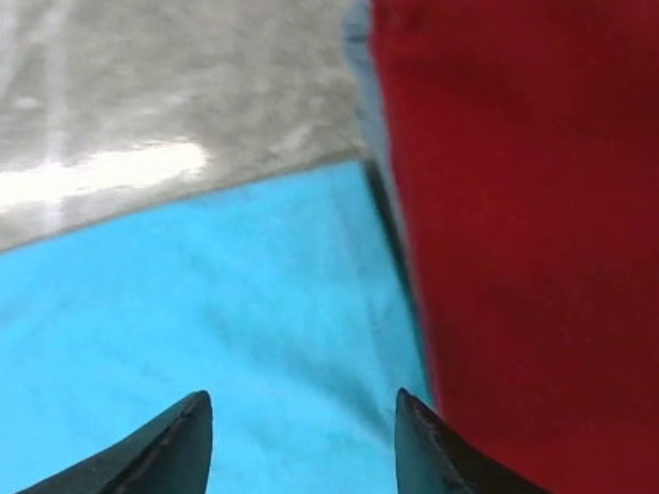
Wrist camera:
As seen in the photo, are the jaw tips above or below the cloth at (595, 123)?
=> below
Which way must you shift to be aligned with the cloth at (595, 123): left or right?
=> right
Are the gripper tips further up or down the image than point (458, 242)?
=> down
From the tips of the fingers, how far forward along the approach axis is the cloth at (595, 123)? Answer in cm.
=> roughly 5.4 centimetres
